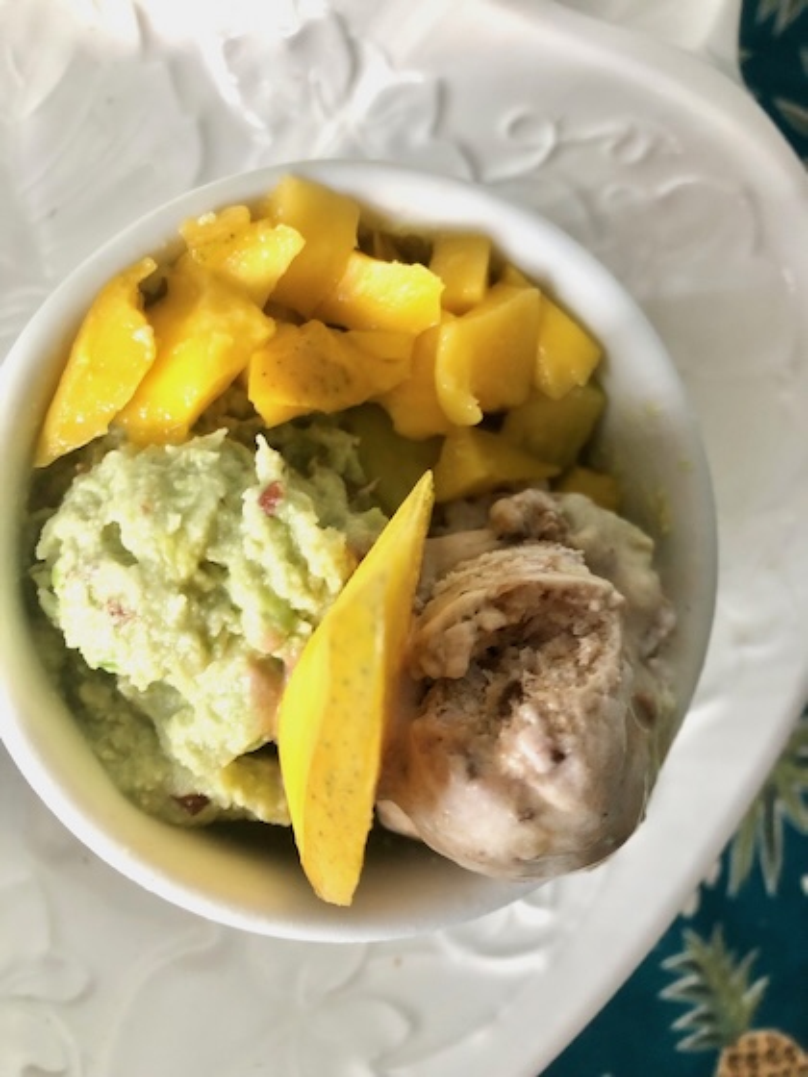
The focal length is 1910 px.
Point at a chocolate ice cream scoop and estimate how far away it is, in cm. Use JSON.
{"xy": [531, 695], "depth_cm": 25.1}
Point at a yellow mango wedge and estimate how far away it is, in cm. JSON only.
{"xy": [351, 702], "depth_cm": 23.2}
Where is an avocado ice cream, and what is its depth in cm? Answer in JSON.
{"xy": [199, 601], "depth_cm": 25.7}
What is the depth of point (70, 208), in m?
0.299
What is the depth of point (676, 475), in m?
0.275
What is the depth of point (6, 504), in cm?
26.1
